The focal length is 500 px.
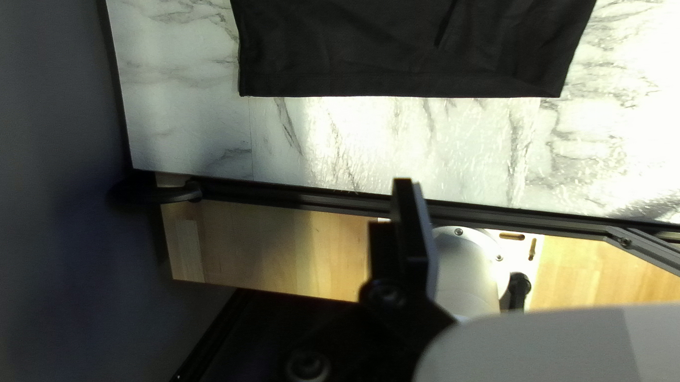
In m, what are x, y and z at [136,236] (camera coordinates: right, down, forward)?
(-0.271, 0.061, 0.674)

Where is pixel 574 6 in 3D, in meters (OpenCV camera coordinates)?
(0.214, -0.168, 0.455)

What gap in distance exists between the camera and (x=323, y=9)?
506 mm

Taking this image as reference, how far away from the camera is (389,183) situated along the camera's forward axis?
1.869 ft

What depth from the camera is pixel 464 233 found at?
558 mm

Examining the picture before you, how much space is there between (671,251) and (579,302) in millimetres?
131

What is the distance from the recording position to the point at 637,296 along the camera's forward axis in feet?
1.855

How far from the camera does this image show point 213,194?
0.612 meters

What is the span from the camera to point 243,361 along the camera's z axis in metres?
0.867

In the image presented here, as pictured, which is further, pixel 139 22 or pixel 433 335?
pixel 139 22

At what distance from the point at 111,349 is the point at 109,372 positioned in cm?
3.0

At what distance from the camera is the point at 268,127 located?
57.3cm

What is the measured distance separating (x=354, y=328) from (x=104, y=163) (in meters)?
0.575

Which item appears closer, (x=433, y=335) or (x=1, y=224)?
(x=433, y=335)

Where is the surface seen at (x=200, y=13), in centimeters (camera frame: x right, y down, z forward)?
(-14.7, -18.8, 53.6)

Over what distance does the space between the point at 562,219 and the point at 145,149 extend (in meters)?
0.491

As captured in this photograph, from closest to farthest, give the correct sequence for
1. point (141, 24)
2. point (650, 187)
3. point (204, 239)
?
point (650, 187) < point (141, 24) < point (204, 239)

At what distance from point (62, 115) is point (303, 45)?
0.855 ft

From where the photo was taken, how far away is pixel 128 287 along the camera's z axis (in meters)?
0.669

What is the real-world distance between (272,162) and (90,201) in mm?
212

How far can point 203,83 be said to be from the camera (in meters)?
0.568

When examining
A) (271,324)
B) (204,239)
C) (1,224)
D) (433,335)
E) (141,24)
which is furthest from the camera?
(271,324)

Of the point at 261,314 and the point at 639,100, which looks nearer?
the point at 639,100
